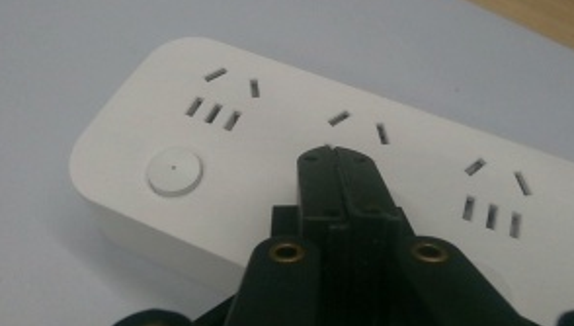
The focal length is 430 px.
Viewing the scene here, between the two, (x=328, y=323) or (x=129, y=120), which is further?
(x=129, y=120)

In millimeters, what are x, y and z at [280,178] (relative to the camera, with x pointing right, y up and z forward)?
(-2, -4, 117)

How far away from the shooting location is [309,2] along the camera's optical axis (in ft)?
0.678

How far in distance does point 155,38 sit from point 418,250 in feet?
0.518

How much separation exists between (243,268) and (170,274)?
0.039m

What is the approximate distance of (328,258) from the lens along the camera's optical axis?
0.240 ft

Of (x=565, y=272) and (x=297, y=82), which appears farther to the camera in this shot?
(x=297, y=82)

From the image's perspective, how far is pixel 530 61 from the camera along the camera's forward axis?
194 millimetres

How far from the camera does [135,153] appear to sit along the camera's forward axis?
11.7 cm

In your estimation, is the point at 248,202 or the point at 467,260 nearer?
the point at 467,260

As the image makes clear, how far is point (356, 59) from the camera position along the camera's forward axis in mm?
188

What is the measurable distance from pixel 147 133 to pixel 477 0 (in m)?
0.216

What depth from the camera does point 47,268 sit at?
131 millimetres

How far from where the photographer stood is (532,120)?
0.176m

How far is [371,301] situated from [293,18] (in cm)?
15.5

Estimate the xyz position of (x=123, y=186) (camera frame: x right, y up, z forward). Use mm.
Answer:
(-43, -6, 112)

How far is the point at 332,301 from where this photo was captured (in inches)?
2.97

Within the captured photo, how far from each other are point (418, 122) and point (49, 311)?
0.124m

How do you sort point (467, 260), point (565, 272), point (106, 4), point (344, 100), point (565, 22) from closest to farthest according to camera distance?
point (467, 260)
point (565, 272)
point (344, 100)
point (106, 4)
point (565, 22)

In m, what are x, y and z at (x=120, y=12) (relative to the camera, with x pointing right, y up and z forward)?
(-0.077, 0.070, 0.195)

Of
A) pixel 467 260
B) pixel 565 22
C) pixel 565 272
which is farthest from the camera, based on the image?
pixel 565 22

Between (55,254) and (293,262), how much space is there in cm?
10.0

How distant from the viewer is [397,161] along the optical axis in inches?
4.82
